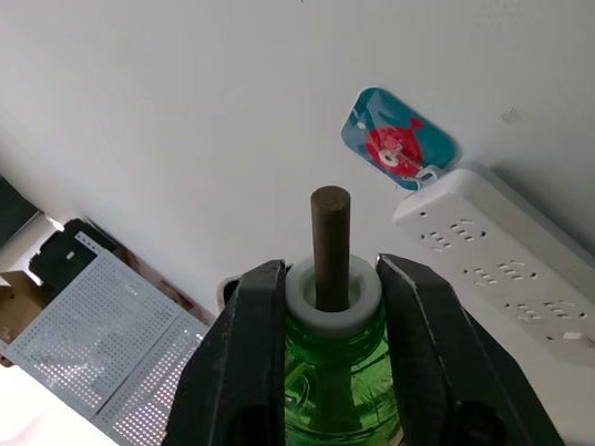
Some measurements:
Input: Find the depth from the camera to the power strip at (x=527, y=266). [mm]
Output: 232 mm
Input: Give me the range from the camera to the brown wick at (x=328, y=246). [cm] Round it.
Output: 8 cm
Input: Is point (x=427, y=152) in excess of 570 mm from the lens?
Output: no
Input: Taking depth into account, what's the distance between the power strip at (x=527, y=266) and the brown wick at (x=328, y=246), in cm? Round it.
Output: 19 cm
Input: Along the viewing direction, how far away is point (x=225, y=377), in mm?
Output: 63 mm
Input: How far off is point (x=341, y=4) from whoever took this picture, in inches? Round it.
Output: 8 in
